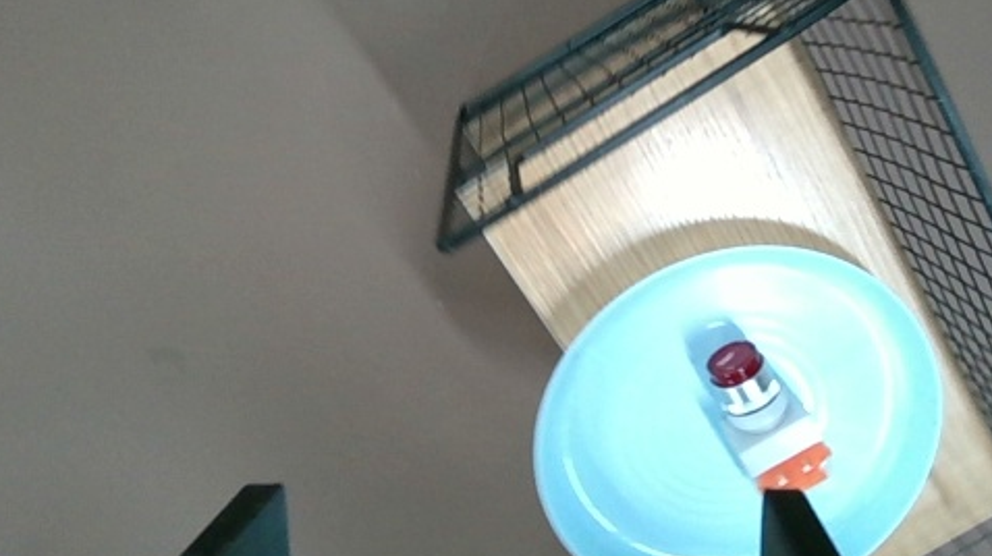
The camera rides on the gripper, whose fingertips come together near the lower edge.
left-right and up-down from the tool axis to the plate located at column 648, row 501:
right: 4.5 centimeters / down: 8.5 centimeters
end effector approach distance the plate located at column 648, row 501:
20.9 centimeters
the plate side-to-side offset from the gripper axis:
right: 4.5 centimeters
